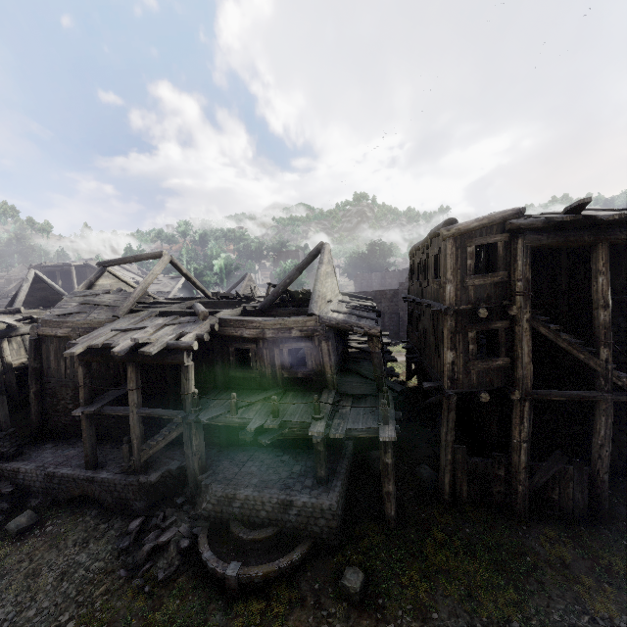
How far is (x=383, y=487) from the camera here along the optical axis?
10297 mm

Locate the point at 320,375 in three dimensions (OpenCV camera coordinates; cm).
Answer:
(30, 253, 1273)

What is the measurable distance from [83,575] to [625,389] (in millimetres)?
17944

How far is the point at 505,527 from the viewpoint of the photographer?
33.2ft

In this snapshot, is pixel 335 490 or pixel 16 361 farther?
pixel 16 361

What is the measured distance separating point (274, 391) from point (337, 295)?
8653 millimetres

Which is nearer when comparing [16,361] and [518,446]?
[518,446]

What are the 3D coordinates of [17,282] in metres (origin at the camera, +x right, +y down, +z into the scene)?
(-44.31, -4.61, 46.88)

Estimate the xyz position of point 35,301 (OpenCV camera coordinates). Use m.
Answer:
(-23.64, -1.04, 26.69)

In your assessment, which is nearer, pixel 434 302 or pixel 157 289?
pixel 434 302

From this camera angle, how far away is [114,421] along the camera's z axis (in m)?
15.0

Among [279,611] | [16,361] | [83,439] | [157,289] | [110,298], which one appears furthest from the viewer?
[157,289]

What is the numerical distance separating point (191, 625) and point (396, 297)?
1134 inches

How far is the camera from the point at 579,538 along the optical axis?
970 centimetres

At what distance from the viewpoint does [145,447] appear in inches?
468

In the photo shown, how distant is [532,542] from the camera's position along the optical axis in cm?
969

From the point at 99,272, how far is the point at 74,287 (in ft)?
93.2

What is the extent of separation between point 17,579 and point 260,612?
26.6 feet

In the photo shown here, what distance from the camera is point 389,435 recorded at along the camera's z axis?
9461 mm

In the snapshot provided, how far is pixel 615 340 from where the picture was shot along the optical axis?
11609 millimetres

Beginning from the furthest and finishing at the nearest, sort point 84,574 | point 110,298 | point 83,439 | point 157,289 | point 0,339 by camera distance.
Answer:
1. point 157,289
2. point 0,339
3. point 110,298
4. point 83,439
5. point 84,574

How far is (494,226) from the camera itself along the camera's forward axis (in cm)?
1021

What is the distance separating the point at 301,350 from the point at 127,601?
12544 mm
